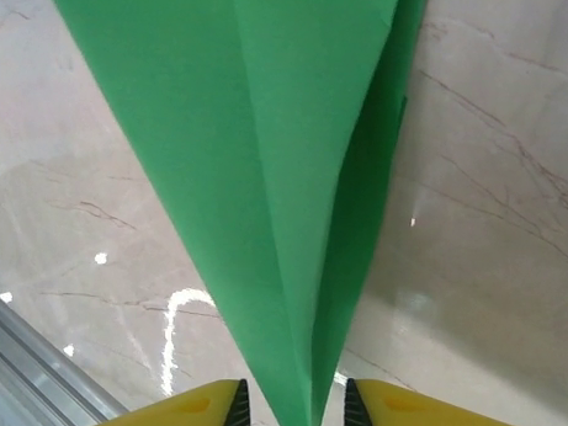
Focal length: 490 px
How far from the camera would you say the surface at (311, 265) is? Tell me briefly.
Approximately 9.8 cm.
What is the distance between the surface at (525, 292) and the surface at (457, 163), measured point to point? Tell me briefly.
Around 2.8 cm.
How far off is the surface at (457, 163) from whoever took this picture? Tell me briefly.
9.1 cm or so.
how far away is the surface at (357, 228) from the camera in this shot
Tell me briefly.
Approximately 10.3 cm.
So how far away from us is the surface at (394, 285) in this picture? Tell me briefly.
Roughly 10.8 cm.
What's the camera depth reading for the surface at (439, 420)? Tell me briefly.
Roughly 7.1 cm.
